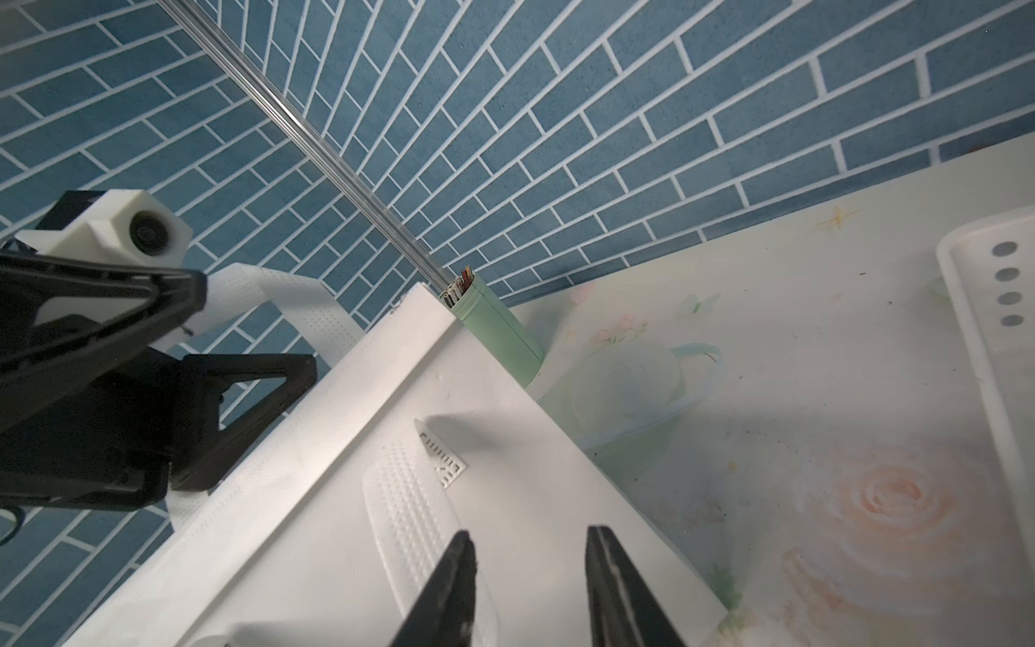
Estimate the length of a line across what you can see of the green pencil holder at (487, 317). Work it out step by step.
Real size ≈ 15.7 cm
Edges: (464, 293), (537, 371)
Apparent size = √((537 - 464)² + (371 - 293)²) = 107 px
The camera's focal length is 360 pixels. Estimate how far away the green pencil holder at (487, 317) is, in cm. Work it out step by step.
Depth = focal length × real size / apparent size = 360 × 15.7 / 107 = 52.8 cm
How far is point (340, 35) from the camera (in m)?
0.548
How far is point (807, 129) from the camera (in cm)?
37.7
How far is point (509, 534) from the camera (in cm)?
16.9
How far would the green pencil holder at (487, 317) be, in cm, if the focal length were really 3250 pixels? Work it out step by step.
Depth = focal length × real size / apparent size = 3250 × 15.7 / 107 = 476.9 cm
